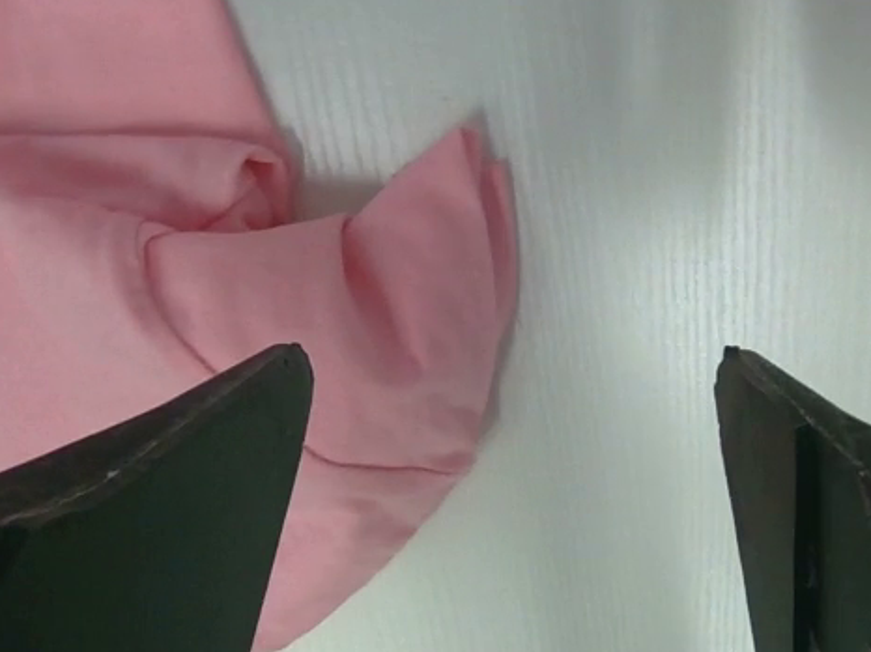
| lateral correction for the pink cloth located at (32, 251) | left |
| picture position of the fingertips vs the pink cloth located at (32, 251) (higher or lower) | lower |
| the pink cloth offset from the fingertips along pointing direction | 76 millimeters |
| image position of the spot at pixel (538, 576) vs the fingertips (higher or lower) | lower |
